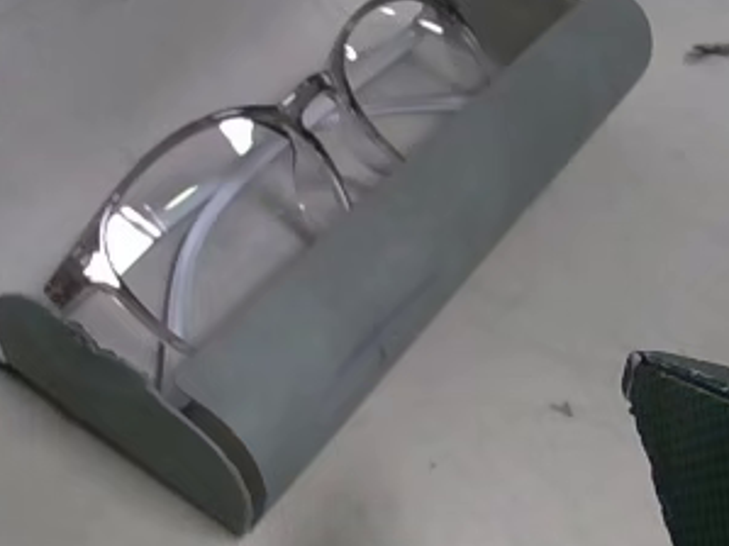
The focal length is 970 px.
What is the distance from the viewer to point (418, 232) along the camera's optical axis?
174 millimetres

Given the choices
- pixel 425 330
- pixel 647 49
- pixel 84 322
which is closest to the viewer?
pixel 84 322

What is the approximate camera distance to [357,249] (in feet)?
0.542

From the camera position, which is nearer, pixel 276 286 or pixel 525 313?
pixel 276 286

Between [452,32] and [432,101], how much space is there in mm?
33

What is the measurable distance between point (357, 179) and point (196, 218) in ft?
0.122

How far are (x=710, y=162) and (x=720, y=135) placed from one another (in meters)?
0.013

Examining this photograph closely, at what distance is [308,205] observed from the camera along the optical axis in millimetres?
212

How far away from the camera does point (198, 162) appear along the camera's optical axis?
0.226m

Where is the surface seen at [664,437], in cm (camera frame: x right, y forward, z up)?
(2.9, 10.0, -1.6)

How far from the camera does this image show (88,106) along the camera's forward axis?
0.220 metres

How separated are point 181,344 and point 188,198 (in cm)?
5.5

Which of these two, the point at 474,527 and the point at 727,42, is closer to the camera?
the point at 474,527

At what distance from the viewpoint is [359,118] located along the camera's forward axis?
0.238 metres

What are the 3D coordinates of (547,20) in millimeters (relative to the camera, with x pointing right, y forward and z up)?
(43, 241, 60)

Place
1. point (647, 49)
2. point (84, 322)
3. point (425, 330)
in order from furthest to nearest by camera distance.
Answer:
point (647, 49), point (425, 330), point (84, 322)

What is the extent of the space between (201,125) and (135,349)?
9.8 cm

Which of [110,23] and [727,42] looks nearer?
[110,23]

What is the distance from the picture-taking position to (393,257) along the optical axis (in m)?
0.168

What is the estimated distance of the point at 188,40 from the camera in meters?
0.248

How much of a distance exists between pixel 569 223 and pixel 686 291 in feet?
0.092

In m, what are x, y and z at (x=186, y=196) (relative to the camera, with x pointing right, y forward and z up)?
(-0.040, 0.216, 0.017)

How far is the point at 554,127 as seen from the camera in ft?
0.697
